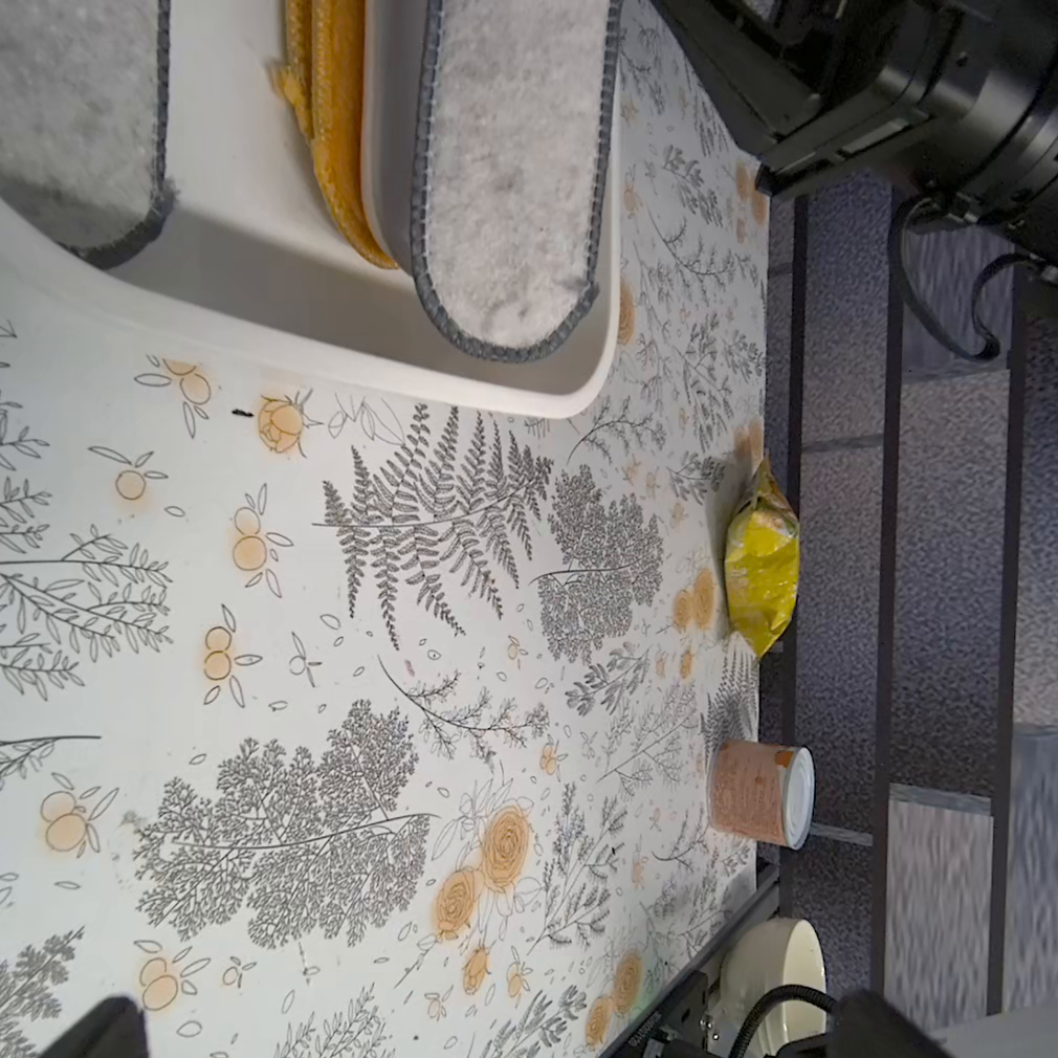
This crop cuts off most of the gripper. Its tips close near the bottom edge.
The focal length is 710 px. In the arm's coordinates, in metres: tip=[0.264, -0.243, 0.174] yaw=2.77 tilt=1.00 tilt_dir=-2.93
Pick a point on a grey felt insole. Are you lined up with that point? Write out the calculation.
Grey felt insole: pixel (40, 81)
Going straight down, the gripper lands at: (22, 832)
Offset right in the picture ≈ -0.012 m (as if seen from straight overhead; perspective puts the point's pixel right of the landing spot)
Offset up in the picture ≈ 0.166 m
Picture right, in the arm's axes = (cos(yaw), sin(yaw)) = (cos(2.77), sin(2.77)) = (-0.932, 0.363)
Picture up, in the arm's axes = (-sin(yaw), cos(yaw)) = (-0.363, -0.932)
Move = offset right × picture right + offset up × picture up = -0.012 × (-0.932, 0.363) + 0.166 × (-0.363, -0.932) = (-0.049, -0.159) m
Target = tip + move = (0.264, -0.243) + (-0.049, -0.159) = (0.215, -0.402) m
Distance to move = √((-0.049)² + (-0.159)²) = 0.166 m
Lined up (within 0.02 m)? 0.166 ≥ 0.02, so no
